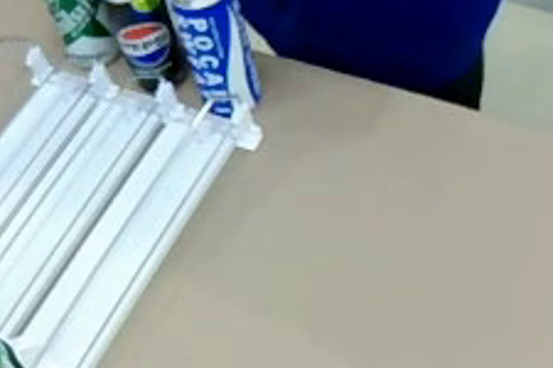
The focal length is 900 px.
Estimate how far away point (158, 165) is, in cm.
74.2
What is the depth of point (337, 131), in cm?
73.8
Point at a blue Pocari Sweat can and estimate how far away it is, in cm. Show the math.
Pixel: (207, 15)
Opposite edges: (185, 49), (246, 31)
Size in pixels = √((246 - 185)² + (49 - 31)²) = 64 px
Actual size ≈ 5.1 cm
Depth = focal length × actual size / size in pixels = 900 × 5.1 / 64 = 71.7 cm
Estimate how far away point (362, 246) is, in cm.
67.2
